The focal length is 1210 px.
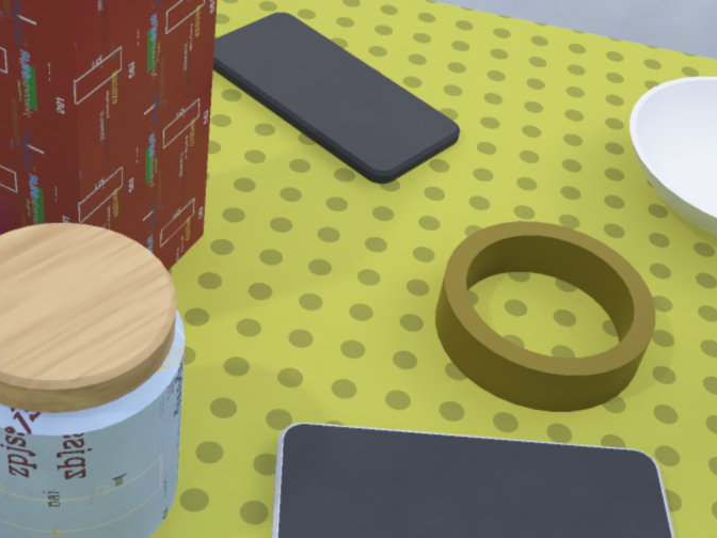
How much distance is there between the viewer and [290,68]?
2.157 ft

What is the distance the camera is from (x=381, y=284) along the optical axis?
0.559m

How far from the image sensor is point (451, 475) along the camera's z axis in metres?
0.475

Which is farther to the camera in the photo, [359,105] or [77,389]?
[359,105]

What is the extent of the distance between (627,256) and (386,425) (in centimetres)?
17.1

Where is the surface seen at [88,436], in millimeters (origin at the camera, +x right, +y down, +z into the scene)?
(-84, 52, 377)

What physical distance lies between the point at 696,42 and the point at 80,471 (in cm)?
85.9

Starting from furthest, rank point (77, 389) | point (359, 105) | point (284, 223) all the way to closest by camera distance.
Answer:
1. point (359, 105)
2. point (284, 223)
3. point (77, 389)

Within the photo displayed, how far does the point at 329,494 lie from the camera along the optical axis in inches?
18.14

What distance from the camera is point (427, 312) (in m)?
0.549

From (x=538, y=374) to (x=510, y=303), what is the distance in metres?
0.066

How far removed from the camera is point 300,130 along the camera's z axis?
629 millimetres

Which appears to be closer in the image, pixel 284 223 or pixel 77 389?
pixel 77 389

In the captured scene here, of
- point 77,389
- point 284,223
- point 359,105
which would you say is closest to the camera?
point 77,389

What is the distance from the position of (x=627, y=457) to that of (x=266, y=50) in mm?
309

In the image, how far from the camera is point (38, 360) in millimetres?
367

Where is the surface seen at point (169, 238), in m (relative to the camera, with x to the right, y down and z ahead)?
(-0.083, -0.013, 0.532)

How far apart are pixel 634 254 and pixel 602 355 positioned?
0.338 feet

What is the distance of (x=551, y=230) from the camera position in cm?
56.5

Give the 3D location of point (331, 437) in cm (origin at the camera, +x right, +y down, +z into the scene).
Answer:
(-1.1, 6.7, 48.1)

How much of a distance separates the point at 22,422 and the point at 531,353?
0.725ft

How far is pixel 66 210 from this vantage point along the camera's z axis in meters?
0.452
